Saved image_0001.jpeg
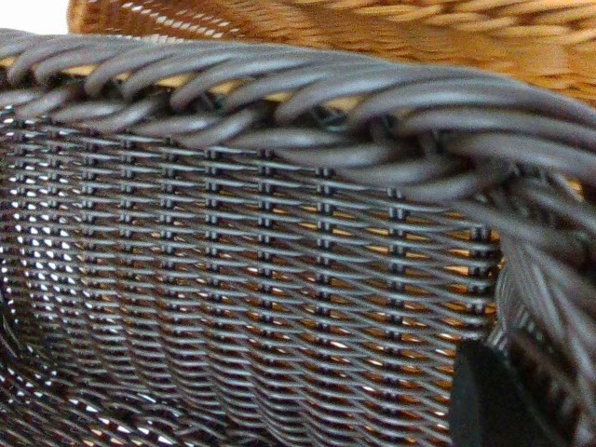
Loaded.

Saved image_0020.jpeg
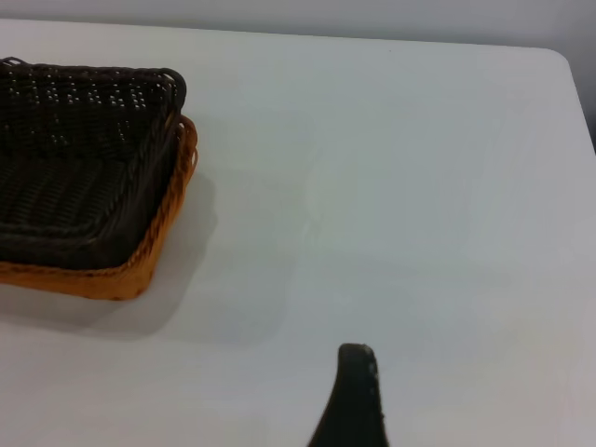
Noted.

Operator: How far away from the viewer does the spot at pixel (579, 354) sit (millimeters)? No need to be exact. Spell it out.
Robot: four hundred ninety-one millimetres
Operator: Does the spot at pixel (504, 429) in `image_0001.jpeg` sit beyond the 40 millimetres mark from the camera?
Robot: yes
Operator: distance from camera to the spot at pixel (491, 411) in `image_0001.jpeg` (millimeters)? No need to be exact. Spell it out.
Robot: ninety-four millimetres
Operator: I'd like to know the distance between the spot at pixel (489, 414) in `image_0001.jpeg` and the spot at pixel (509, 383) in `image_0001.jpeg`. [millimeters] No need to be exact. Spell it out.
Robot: twelve millimetres
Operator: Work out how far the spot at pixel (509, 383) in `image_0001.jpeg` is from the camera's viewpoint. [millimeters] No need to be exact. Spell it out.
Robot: one hundred three millimetres
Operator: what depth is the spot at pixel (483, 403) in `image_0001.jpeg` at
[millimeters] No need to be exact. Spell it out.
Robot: ninety-seven millimetres
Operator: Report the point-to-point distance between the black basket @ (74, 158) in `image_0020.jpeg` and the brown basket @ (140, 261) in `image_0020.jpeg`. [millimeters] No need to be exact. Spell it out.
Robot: two hundred millimetres
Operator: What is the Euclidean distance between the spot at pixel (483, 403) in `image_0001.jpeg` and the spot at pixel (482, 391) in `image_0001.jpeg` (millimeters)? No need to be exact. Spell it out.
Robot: four millimetres
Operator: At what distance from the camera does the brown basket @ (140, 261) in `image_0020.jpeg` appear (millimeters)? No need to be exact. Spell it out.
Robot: four hundred forty-seven millimetres
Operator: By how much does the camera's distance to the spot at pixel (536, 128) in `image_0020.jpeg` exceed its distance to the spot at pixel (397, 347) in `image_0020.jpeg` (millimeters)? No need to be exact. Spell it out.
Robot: one hundred forty-eight millimetres
